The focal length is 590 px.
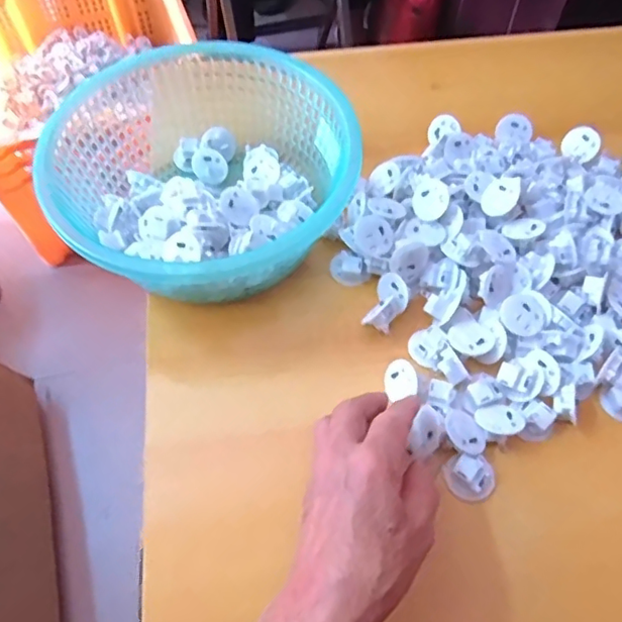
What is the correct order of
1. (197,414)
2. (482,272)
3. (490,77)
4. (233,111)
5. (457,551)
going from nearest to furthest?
(457,551) < (197,414) < (482,272) < (233,111) < (490,77)

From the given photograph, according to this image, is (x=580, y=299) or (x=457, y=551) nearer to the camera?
(x=457, y=551)

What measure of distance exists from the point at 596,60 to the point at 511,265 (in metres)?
0.317

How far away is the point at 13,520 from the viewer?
776 mm

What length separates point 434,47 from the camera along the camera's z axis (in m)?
0.626

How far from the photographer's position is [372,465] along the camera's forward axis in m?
0.310

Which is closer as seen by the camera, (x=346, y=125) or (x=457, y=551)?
(x=457, y=551)

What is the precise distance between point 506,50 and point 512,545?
50.4 cm

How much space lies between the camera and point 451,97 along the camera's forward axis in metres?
0.618

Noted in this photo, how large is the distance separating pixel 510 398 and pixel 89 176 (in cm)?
38.0

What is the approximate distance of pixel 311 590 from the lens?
28.0 centimetres

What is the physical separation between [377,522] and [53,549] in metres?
0.701

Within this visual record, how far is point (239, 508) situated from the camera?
375mm

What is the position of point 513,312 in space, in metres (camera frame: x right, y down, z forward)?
(0.153, 0.001, 0.441)

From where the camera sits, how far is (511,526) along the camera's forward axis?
0.392 m

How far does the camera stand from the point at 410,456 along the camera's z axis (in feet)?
1.276

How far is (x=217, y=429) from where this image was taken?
417 millimetres

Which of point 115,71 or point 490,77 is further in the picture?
point 490,77

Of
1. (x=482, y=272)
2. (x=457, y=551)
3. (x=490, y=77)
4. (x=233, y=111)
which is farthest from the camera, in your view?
(x=490, y=77)

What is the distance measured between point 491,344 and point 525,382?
35 millimetres

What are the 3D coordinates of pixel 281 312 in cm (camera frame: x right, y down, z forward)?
(-2.4, 0.1, 48.1)

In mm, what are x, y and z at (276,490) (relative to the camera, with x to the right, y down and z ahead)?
(-23, 118, 384)

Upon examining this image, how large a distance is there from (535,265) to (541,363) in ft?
0.273
